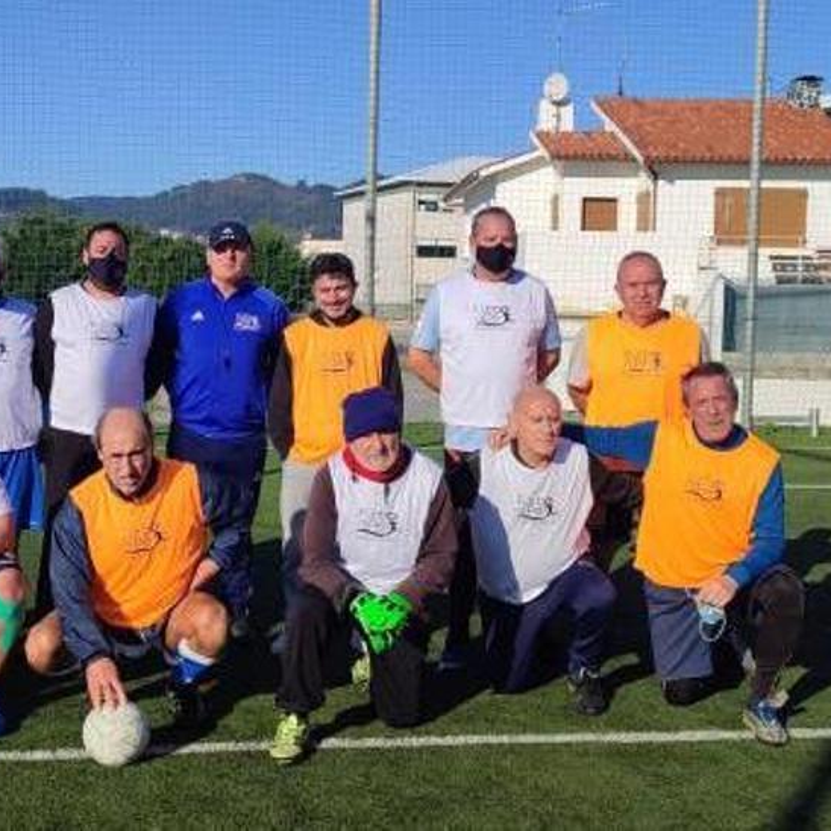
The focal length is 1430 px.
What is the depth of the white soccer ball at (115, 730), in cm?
462.9
